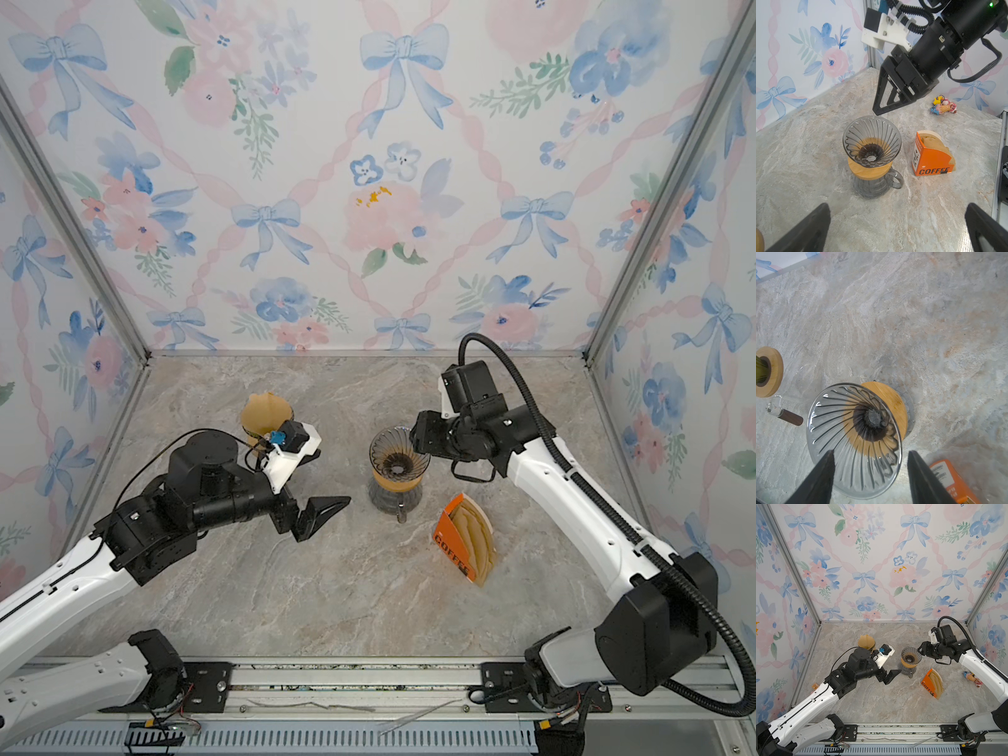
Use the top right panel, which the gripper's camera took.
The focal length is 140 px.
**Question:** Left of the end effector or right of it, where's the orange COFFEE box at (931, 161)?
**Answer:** With respect to the fingers, the orange COFFEE box at (931, 161) is located on the right.

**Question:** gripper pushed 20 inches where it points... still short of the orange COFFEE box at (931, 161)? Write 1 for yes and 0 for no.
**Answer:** 0

